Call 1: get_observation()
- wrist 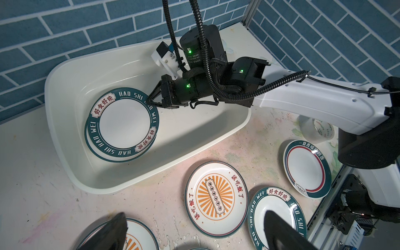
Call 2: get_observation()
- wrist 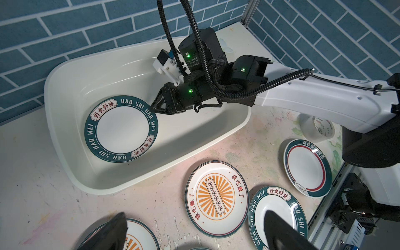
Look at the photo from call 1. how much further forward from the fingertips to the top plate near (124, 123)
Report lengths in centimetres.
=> 31.2 centimeters
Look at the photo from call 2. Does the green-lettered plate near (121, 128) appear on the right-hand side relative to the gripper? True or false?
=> False
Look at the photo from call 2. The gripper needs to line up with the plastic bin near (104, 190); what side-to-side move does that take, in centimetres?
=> Left: 16.9 centimeters
